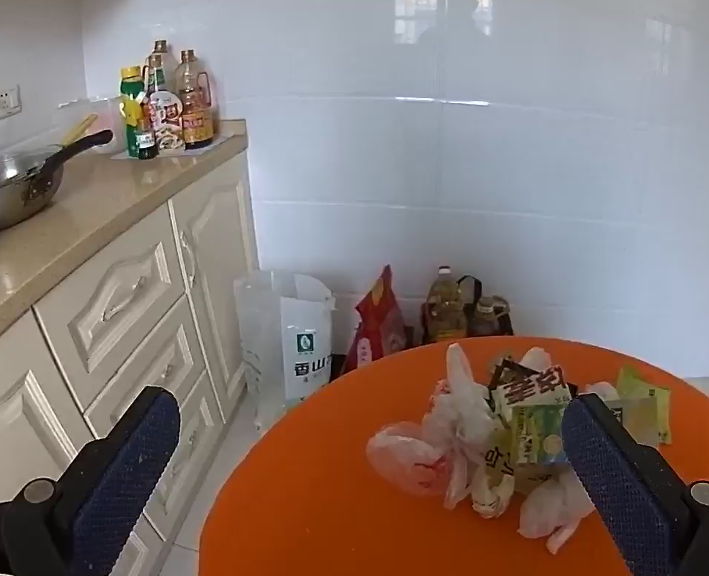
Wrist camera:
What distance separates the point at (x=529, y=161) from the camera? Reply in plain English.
The z-distance from the camera to the point at (x=529, y=161) is 1.085 metres.

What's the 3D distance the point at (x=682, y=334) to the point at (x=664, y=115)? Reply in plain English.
distance from the point at (x=682, y=334) to the point at (x=664, y=115) is roughly 0.710 metres

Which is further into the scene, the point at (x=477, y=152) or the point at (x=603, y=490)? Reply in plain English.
Comparing the point at (x=603, y=490) and the point at (x=477, y=152), the more distant object is the point at (x=477, y=152).

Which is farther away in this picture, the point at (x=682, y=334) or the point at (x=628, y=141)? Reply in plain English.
Of the point at (x=682, y=334) and the point at (x=628, y=141), the one farther from the camera is the point at (x=682, y=334).

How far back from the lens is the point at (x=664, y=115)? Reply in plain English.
Looking through the camera, the point at (x=664, y=115) is about 0.883 metres away.

